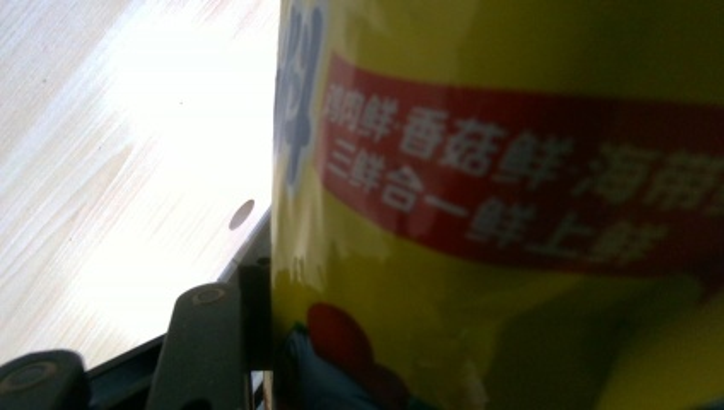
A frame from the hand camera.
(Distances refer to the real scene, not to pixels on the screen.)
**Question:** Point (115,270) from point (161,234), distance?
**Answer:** ~4.9 cm.

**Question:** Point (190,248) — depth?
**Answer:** ~42.5 cm.

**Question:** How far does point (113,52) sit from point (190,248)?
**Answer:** ~27.6 cm.

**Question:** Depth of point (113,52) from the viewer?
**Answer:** ~19.0 cm.

